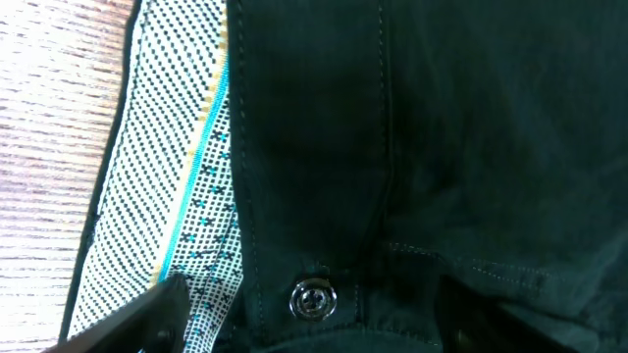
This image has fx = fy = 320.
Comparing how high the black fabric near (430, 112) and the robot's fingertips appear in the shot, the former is higher.
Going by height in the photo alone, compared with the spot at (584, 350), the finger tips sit higher.
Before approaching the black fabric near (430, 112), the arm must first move 4cm right and 4cm up.
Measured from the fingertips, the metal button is 2cm away.
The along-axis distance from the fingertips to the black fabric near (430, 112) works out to 4cm.
